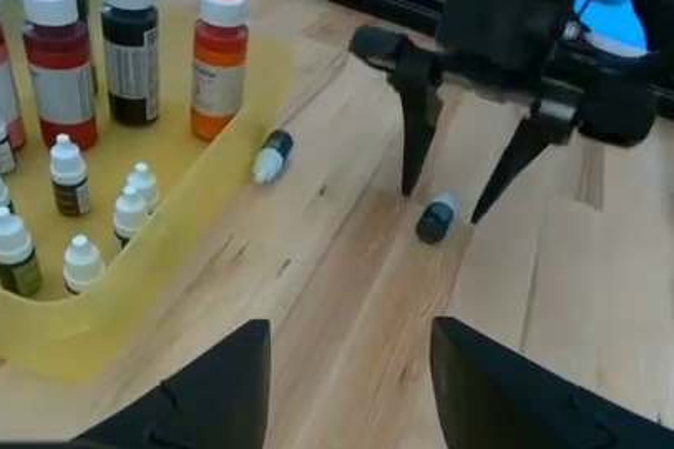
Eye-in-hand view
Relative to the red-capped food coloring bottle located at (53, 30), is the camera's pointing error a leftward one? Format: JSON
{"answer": "no"}
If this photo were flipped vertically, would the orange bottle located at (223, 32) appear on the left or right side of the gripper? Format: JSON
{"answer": "left"}
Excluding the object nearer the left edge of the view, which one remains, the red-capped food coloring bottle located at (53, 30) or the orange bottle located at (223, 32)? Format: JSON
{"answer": "the orange bottle"}
